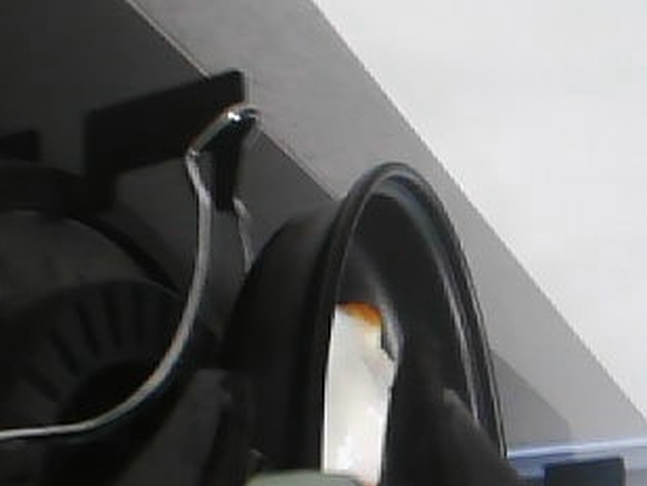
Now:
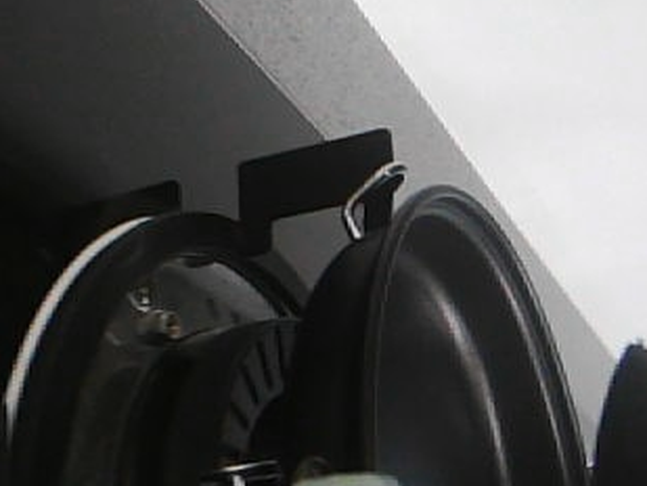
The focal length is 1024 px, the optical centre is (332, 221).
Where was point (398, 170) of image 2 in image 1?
[251, 114]
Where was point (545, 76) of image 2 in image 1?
[485, 36]
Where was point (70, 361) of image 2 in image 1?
out of view
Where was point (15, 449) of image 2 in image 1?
out of view
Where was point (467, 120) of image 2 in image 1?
[409, 84]
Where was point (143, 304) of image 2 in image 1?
out of view
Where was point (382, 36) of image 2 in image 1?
out of view
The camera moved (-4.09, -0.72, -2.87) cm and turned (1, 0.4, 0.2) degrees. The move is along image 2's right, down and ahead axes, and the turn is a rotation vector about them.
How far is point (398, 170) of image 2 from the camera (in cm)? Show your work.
In image 1: (251, 114)
Lens distortion: small
Without the rotation = (251, 114) rotated by (-1, -0.4, -0.2) degrees = (244, 132)
Parallax in x = 244 − 398 = -154 px
Pixels from centre = 244 − 332 = -88 px
Depth = (focal length × move right − pixels from centre × move ahead) ÷ parallax = (1024 × (-4.09) − (-88) × (-2.87)) ÷ (-154) = (-4188.16 − 252.56) ÷ (-154) = -4440.72 ÷ (-154) = 28.8 cm
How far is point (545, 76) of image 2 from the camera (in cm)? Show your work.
In image 1: (485, 36)
Lens distortion: small
Without the rotation = (485, 36) rotated by (-1, -0.4, -0.2) degrees = (477, 54)
Parallax in x = 477 − 545 = -68 px
Pixels from centre = 477 − 332 = 145 px
Depth = (focal length × move right − pixels from centre × move ahead) ÷ parallax = (1024 × (-4.09) − 145 × (-2.87)) ÷ (-68) = (-4188.16 − (-416.15)) ÷ (-68) = -3772.01 ÷ (-68) = 55.5 cm
